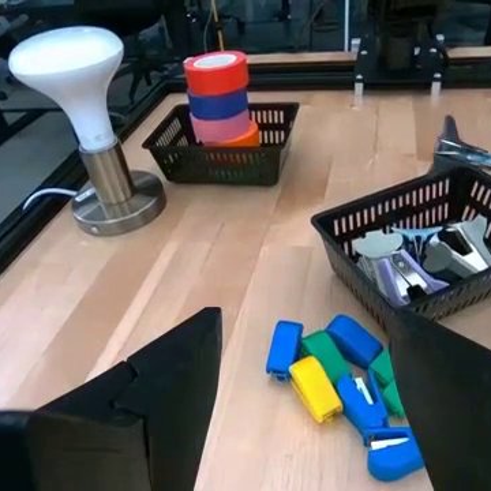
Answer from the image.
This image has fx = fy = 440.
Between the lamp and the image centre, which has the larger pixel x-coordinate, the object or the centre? The centre
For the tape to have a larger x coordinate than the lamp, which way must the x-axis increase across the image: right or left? Right
